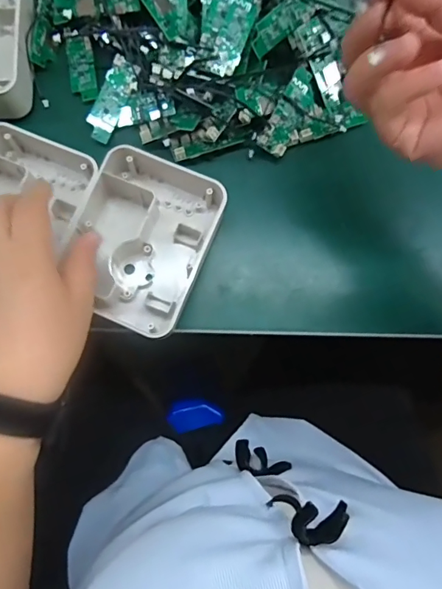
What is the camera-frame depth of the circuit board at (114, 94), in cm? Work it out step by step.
Edge pixels: (130, 63), (91, 137)
Actual span across the line of sight ≈ 7.1 cm
Span in the image = √((130 - 91)² + (137 - 63)²) = 84 px
Focal length ≈ 450 px
Distance from the camera = focal length × actual span / span in the image = 450 × 7.1 / 84 = 38.0 cm
